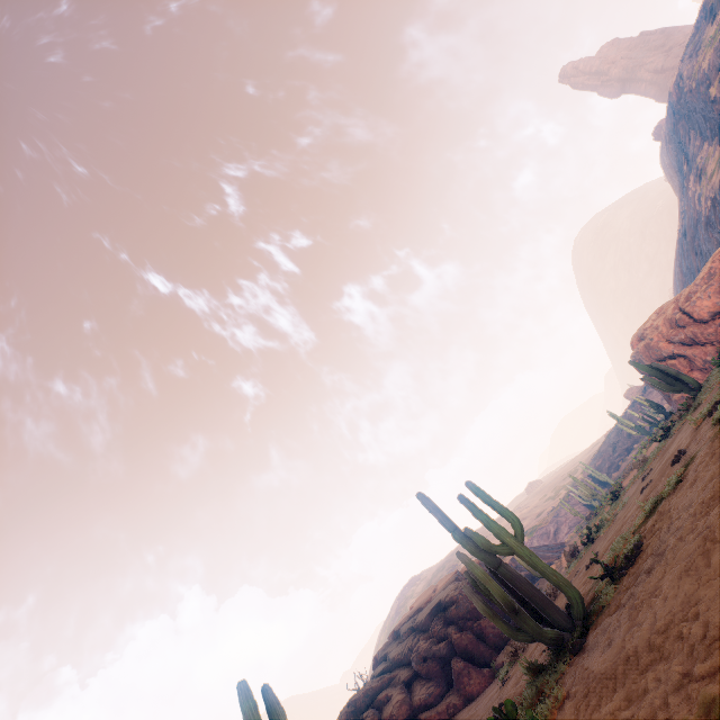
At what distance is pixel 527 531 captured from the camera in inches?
2414

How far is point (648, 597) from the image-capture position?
4441 millimetres

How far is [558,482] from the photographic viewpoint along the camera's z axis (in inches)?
2997

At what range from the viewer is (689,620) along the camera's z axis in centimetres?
308

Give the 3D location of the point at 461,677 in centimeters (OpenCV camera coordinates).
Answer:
(403, 1259, 1426)

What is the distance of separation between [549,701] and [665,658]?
278 centimetres

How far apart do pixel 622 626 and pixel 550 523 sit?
201 ft

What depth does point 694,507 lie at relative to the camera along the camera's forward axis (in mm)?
5109

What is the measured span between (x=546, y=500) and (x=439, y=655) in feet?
222

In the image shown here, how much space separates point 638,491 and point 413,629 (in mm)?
12739

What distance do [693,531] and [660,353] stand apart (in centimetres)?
2586

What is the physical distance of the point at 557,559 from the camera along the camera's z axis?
1161 inches

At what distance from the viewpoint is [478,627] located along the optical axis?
611 inches

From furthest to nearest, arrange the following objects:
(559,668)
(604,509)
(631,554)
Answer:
(604,509)
(631,554)
(559,668)

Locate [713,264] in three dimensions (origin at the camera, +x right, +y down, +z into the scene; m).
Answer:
(21.51, -5.78, 21.89)

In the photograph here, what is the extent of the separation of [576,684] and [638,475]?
51.6 ft

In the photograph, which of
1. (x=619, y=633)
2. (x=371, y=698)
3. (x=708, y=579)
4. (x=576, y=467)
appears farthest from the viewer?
(x=576, y=467)

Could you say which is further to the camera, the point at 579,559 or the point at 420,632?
the point at 420,632

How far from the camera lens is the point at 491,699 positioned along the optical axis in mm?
10906

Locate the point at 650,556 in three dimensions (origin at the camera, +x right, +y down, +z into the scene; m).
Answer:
(4.54, 3.06, 5.62)

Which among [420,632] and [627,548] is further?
[420,632]

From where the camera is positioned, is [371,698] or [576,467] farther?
[576,467]

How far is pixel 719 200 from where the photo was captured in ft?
128
